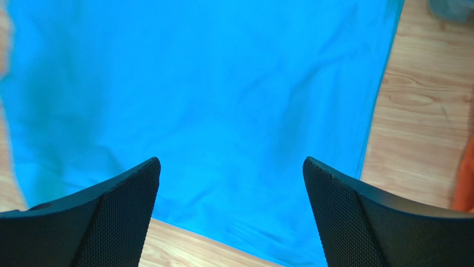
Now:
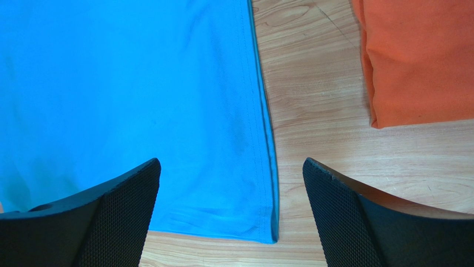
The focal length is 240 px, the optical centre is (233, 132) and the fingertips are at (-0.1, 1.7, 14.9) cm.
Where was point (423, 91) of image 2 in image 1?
out of view
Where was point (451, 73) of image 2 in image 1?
out of view
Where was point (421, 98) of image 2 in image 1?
out of view
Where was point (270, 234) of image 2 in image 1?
out of view
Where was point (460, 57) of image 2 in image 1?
out of view
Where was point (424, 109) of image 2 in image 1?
out of view
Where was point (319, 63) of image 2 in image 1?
[423, 149]
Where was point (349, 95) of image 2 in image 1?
[437, 184]
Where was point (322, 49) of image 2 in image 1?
[430, 139]
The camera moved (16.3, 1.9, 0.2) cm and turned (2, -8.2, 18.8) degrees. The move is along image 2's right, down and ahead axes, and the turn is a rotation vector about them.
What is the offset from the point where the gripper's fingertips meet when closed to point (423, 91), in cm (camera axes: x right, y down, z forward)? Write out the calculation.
Same point in image 1: out of view, so can't triangulate
Depth by eye ≈ 17.6 cm
Right of the camera ≈ 14.2 cm
Down from the camera ≈ -3.1 cm
Offset = (right, down, depth) - fingertips = (14.2, -3.1, 17.6) - (-0.1, 1.7, 14.9) = (14.3, -4.8, 2.7) cm
Would closing now pinch that exact spot? no
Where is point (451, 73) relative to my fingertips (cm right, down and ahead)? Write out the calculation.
Same point in image 1: out of view, so can't triangulate
Depth by eye ≈ 17.1 cm
Right of the camera ≈ 15.8 cm
Down from the camera ≈ -4.3 cm
Offset = (right, down, depth) - fingertips = (15.8, -4.3, 17.1) - (-0.1, 1.7, 14.9) = (15.9, -6.0, 2.2) cm
Would closing now pinch that exact spot? no
